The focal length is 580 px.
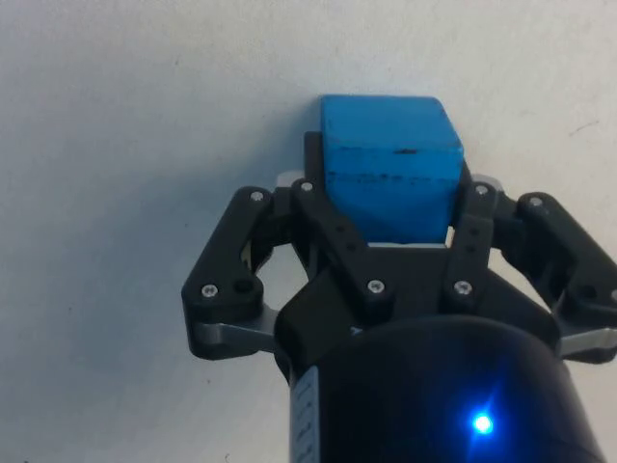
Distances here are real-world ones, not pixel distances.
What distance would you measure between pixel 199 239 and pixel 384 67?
0.401 feet

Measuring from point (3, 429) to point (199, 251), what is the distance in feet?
0.638

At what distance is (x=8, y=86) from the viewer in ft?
0.819

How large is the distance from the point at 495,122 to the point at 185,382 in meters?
0.226

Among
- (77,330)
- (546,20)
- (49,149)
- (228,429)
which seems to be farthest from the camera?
(228,429)

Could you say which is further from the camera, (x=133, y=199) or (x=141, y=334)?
(x=141, y=334)

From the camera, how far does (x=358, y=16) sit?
235 mm

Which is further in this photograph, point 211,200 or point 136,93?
point 211,200

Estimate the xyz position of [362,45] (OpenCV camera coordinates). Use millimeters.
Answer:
(21, -80, 241)

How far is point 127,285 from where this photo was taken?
309mm

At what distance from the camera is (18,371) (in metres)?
0.345

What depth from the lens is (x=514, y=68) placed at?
0.809 ft

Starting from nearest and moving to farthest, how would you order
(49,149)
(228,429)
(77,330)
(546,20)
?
(546,20)
(49,149)
(77,330)
(228,429)

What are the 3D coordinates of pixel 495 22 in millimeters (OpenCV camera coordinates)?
(74, -87, 236)

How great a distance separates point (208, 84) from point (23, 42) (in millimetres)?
75

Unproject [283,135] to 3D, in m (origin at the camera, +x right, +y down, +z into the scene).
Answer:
(-0.012, -0.048, 0.262)

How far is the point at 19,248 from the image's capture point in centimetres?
29.6

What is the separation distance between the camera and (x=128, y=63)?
0.244m

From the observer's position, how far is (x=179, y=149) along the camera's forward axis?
0.872 feet

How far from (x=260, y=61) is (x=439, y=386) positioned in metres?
0.175

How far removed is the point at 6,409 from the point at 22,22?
0.240 m

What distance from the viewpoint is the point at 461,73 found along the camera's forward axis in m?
0.247

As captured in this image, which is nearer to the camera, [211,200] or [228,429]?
[211,200]
